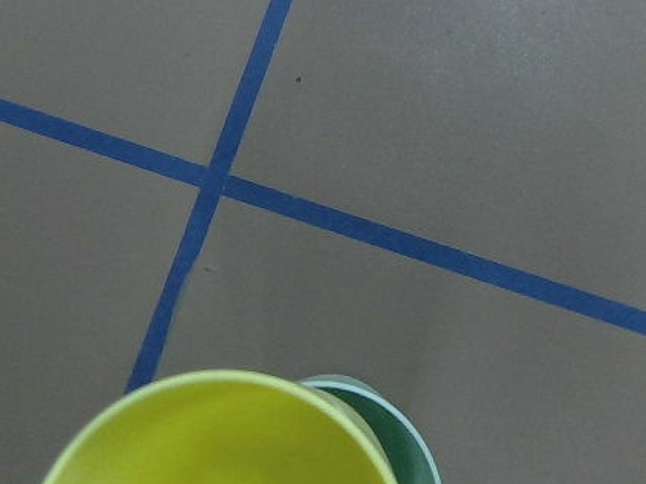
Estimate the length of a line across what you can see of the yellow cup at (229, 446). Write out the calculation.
Real size: about 7.6 cm
Edges: (68, 446), (380, 446)
Size in the image = 380 - 68 = 312 px
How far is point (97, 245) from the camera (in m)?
0.321
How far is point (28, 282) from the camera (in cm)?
31.9
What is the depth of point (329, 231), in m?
0.322
